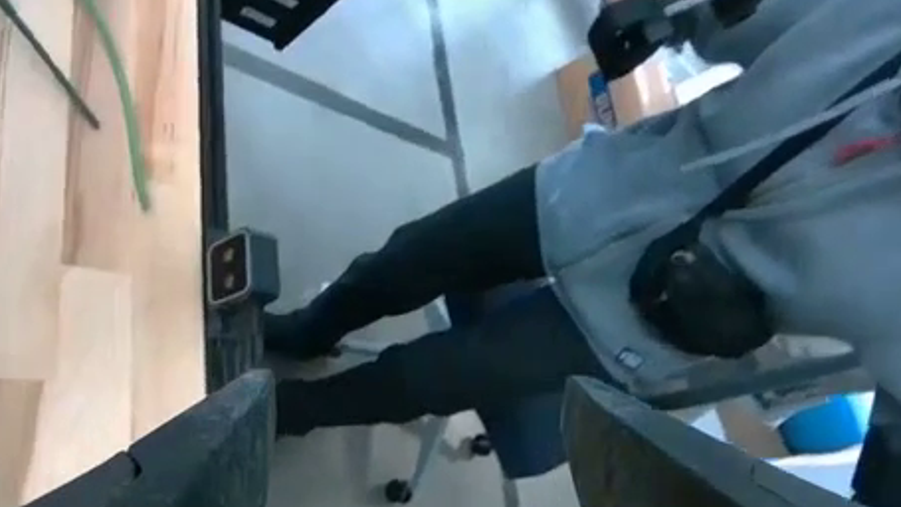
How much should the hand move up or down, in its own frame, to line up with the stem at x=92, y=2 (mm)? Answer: up: 96mm
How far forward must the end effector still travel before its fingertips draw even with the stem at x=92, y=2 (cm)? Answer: ~38.8cm
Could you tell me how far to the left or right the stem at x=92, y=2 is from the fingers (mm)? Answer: left: 205mm
